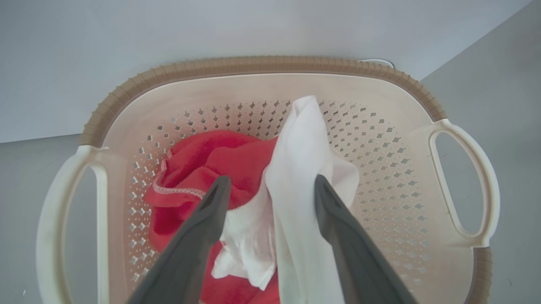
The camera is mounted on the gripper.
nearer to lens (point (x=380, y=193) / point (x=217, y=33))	Point (x=217, y=33).
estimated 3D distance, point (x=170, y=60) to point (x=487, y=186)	23.7 centimeters.
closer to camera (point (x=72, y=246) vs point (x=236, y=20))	Point (x=236, y=20).
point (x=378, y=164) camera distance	23.5 centimeters.
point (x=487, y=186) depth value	13.6 centimeters.
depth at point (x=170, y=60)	14.3 centimeters.
